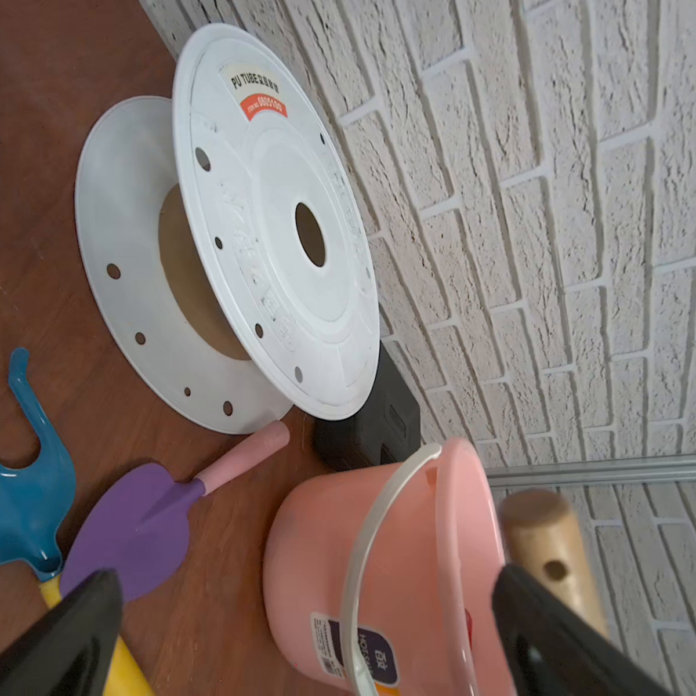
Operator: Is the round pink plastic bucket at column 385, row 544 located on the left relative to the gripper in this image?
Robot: No.
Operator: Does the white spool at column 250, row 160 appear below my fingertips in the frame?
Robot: No.
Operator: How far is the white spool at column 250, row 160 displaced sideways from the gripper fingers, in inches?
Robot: Looks like 1.6 in to the left.
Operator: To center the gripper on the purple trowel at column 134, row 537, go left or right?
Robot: It's left for the purple trowel at column 134, row 537.
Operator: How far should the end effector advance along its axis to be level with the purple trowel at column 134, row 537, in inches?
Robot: Close to 4.4 in.
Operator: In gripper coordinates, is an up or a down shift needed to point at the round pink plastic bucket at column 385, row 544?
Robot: It's down in the gripper's frame.
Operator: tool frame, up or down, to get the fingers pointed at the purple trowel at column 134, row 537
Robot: Move down.
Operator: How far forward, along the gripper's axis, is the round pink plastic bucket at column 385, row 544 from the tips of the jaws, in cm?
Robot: That'd be 13.3 cm.
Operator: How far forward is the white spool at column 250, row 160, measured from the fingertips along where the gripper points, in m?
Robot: That'd be 0.240 m.
